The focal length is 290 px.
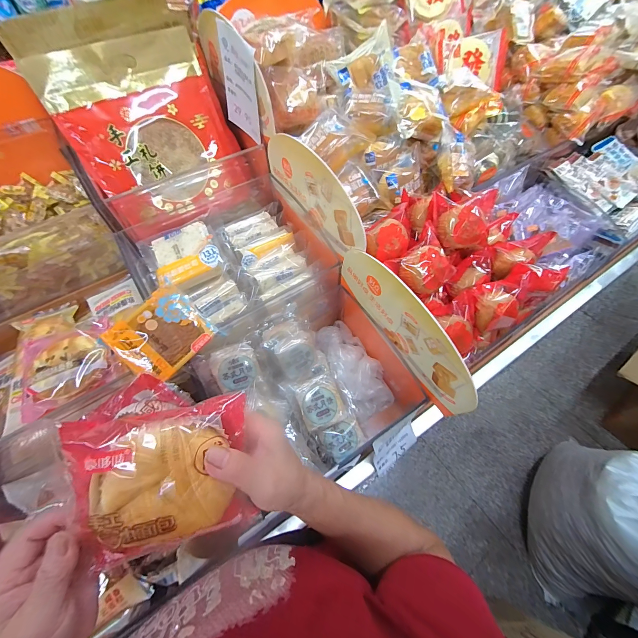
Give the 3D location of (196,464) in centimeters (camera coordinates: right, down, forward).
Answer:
(-9.5, 11.3, 22.8)

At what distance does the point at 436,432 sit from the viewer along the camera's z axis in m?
1.273

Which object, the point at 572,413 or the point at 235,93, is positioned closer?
the point at 235,93

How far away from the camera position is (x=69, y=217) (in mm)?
513

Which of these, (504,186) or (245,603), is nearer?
(245,603)

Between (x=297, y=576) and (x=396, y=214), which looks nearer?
(x=297, y=576)

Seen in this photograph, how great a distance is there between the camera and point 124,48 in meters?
0.474

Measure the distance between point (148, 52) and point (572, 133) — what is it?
86.3cm

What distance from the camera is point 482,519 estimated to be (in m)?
1.107

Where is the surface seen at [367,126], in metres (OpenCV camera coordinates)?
(0.090, -0.357, 0.544)

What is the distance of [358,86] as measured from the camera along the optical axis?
1.874 feet

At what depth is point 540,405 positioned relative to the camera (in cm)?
131.7

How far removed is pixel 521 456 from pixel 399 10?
1517 mm

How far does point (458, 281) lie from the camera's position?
498mm

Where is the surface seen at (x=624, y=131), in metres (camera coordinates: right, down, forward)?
(0.803, -0.492, 0.771)

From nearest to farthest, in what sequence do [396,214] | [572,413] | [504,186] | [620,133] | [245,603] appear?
[245,603]
[396,214]
[504,186]
[620,133]
[572,413]

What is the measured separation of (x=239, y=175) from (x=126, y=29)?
0.858 feet

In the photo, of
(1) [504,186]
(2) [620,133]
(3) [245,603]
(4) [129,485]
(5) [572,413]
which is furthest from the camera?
(5) [572,413]

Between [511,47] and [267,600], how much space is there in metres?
1.049

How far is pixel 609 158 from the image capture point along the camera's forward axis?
2.318 ft

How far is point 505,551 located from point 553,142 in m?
1.314

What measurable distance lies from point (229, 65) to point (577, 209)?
789mm

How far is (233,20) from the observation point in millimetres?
571
